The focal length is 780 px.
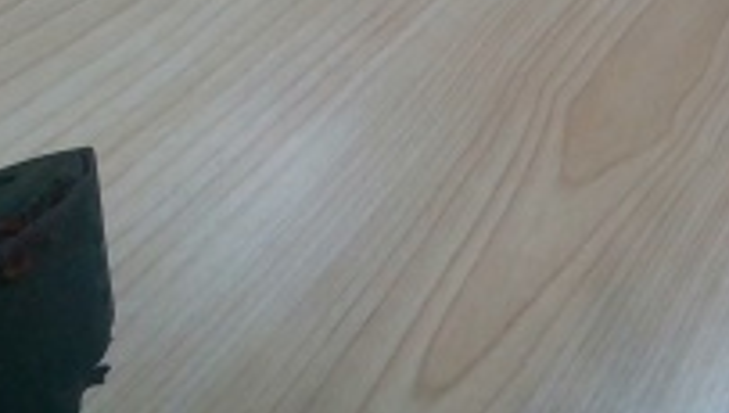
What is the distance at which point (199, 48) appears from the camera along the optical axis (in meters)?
0.180

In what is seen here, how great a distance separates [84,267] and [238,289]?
65 mm

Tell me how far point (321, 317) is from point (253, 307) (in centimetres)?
1.2

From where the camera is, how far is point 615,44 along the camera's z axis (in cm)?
19.6

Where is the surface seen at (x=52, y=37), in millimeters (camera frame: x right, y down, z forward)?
(-70, -38, 177)

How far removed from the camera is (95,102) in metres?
0.167

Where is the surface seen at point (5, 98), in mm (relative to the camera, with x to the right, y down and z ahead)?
(-75, -23, 166)

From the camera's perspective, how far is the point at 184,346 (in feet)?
0.453

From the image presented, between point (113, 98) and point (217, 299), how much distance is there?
0.055 m

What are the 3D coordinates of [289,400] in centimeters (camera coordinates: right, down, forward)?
(-1.2, 3.2, 13.4)

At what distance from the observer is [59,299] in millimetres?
77

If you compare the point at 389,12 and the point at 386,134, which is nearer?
the point at 386,134

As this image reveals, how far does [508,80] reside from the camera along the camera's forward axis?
0.604 feet

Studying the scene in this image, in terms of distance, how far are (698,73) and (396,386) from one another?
4.59 inches

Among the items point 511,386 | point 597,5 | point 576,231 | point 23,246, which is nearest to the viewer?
point 23,246

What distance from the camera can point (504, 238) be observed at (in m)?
0.157

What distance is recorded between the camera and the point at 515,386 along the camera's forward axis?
0.139m

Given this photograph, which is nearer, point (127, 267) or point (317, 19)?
point (127, 267)

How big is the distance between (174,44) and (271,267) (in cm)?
6.3

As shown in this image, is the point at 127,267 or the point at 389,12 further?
the point at 389,12

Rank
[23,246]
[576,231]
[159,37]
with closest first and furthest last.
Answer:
1. [23,246]
2. [576,231]
3. [159,37]

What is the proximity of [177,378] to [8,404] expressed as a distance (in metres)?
0.065

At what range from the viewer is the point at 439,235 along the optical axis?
0.157 m
